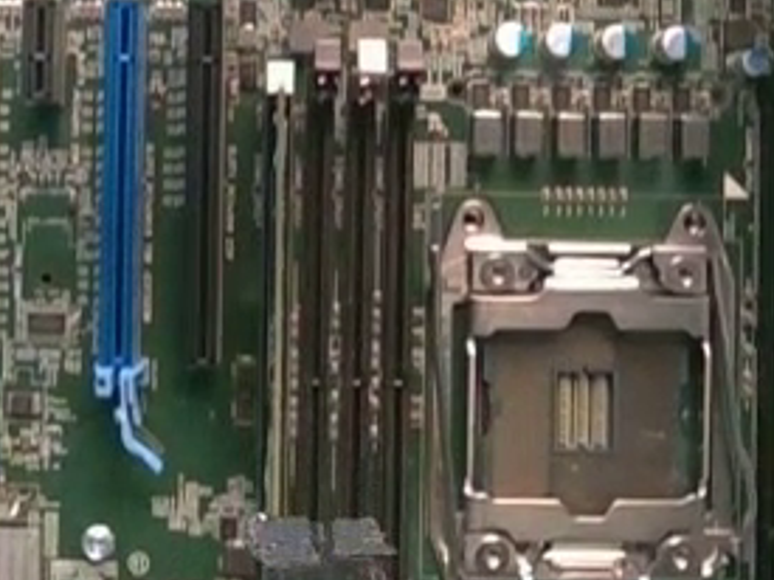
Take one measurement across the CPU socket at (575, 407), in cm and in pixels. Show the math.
True span ≈ 7.8 cm
Edges: (428, 406), (738, 410)
Apparent span = √((738 - 428)² + (410 - 406)²) = 310 px
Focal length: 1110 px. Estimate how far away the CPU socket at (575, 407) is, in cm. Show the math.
Distance from the camera = focal length · true span / apparent span = 1110 · 7.8 / 310 = 27.9 cm
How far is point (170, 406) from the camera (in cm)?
28.0
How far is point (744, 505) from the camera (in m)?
0.276
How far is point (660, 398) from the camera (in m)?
0.277
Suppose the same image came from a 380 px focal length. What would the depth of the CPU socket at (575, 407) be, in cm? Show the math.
Distance from the camera = focal length · true span / apparent span = 380 · 7.8 / 310 = 9.6 cm
